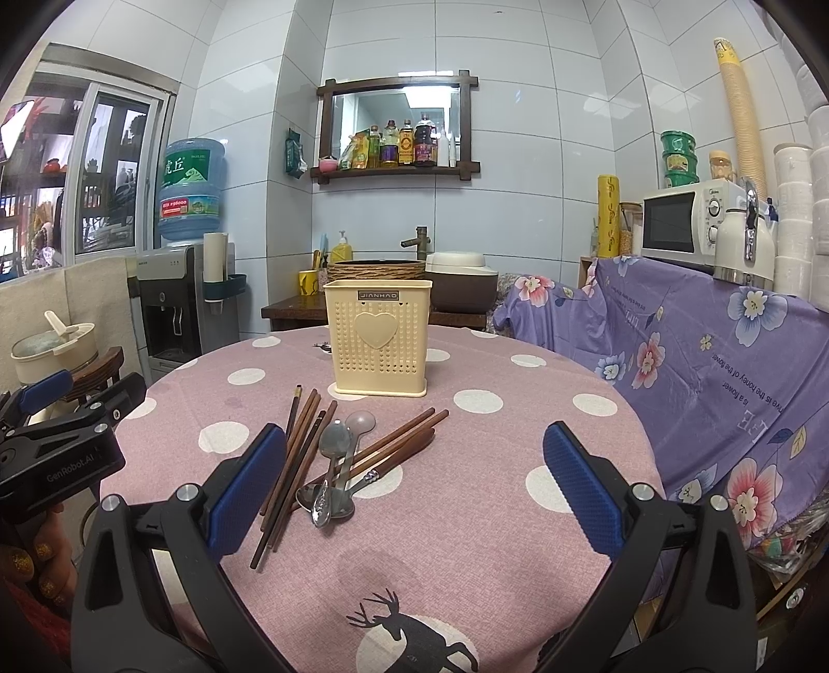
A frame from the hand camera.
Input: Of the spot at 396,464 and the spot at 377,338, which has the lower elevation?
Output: The spot at 396,464.
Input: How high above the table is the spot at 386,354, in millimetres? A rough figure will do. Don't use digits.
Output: Sixty-two millimetres.
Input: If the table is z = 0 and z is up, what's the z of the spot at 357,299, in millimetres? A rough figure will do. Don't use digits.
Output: One hundred thirty-seven millimetres.
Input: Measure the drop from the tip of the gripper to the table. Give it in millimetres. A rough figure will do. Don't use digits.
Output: One hundred thirty-five millimetres.
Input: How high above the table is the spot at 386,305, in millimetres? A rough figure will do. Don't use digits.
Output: One hundred twenty-nine millimetres.
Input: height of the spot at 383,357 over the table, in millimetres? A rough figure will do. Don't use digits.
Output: Fifty-seven millimetres.
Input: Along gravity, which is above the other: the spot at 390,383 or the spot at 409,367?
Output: The spot at 409,367.
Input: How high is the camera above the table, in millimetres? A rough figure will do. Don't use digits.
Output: Two hundred five millimetres.
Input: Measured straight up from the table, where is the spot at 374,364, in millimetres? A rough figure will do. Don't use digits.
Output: Forty-seven millimetres.
